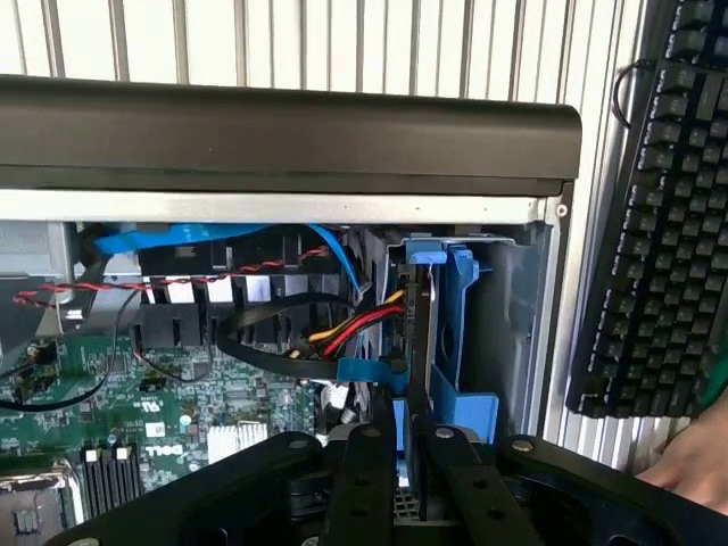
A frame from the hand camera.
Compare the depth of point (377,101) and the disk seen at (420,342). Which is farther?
the disk seen at (420,342)
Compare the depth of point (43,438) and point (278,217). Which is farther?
point (43,438)
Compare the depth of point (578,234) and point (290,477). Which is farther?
point (578,234)
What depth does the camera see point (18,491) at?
33 centimeters
